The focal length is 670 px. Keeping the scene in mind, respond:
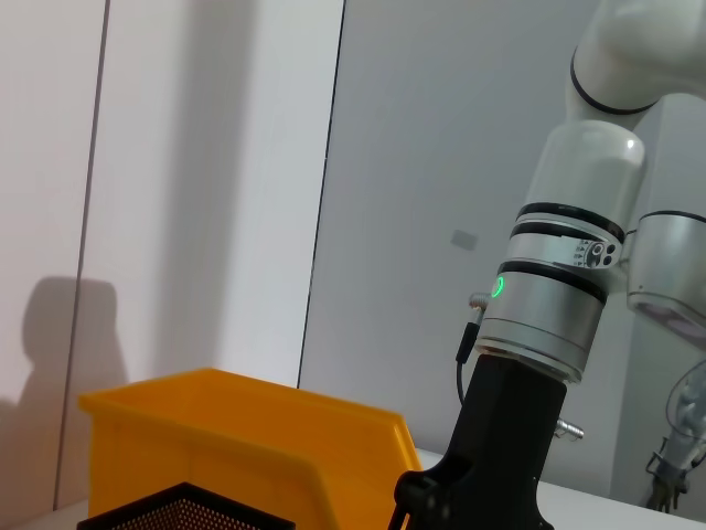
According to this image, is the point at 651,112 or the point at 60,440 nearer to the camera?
the point at 60,440

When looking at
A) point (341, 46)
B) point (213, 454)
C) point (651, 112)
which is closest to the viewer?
point (213, 454)

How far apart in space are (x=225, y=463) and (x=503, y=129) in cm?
55.0

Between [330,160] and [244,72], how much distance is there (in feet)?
0.692

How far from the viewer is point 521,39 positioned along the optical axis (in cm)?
79.2

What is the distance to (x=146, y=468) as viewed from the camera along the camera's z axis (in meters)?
0.434

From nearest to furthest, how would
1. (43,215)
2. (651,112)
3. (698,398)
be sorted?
(43,215), (651,112), (698,398)

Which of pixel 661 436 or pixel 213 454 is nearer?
pixel 213 454

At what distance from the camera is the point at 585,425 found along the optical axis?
782mm

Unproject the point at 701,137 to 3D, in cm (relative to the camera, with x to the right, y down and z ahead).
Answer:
(88.5, -32.5, 169.0)

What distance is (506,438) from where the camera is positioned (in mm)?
373

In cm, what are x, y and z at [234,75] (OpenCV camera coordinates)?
(-11.2, -19.4, 68.0)

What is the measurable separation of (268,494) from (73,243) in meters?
0.259

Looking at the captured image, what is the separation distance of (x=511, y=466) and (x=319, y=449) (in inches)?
7.33

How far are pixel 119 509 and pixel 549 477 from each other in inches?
23.77

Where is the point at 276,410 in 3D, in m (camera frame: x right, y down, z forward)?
(-0.055, 0.114, 0.536)

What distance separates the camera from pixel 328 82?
856 mm

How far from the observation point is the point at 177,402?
0.534 metres

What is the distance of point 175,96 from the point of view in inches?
23.85

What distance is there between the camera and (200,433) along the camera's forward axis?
410mm

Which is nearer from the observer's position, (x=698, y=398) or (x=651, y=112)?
(x=651, y=112)

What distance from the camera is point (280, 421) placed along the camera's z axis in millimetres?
533

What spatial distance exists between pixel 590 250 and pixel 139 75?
1.275ft
